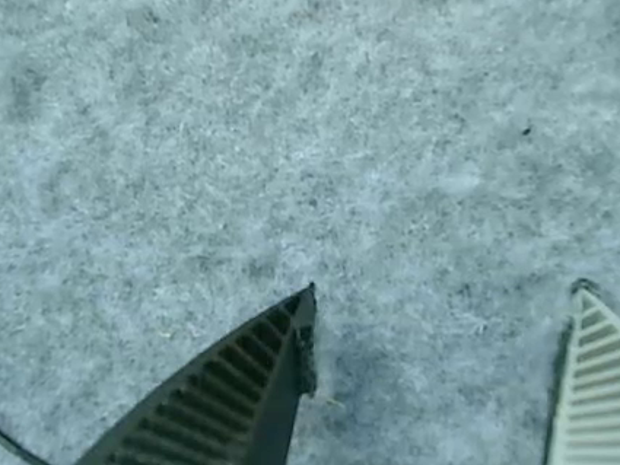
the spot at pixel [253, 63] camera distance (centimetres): 13
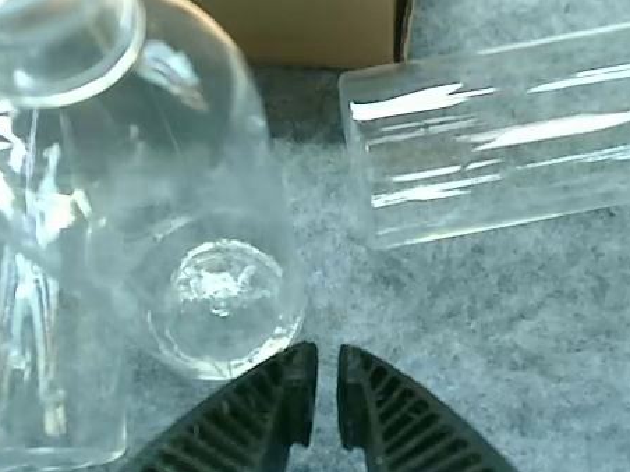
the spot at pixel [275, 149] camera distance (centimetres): 18
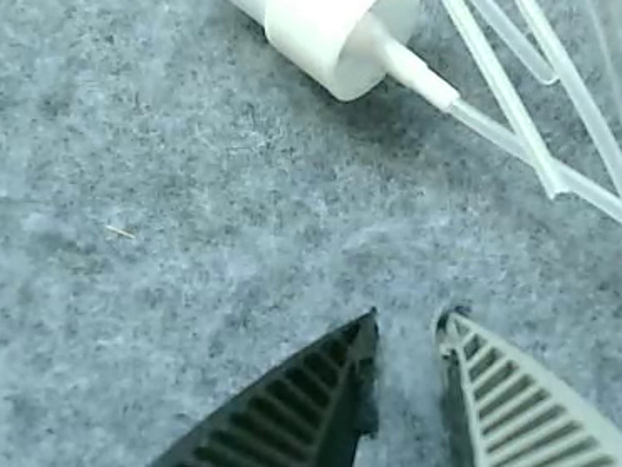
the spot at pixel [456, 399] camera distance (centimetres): 11
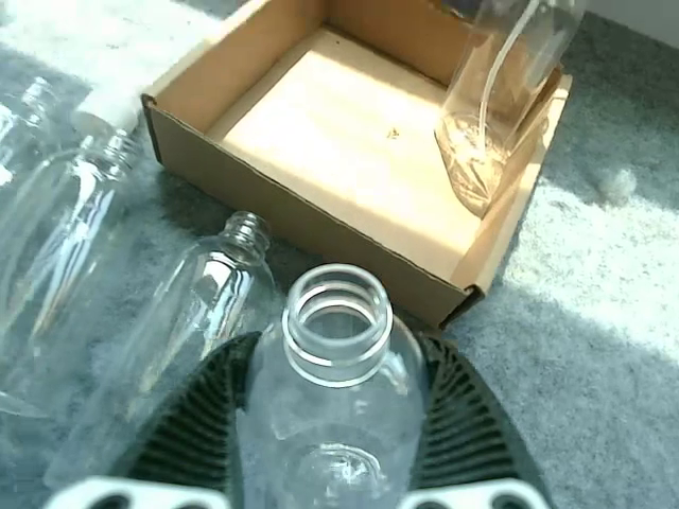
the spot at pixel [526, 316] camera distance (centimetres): 22
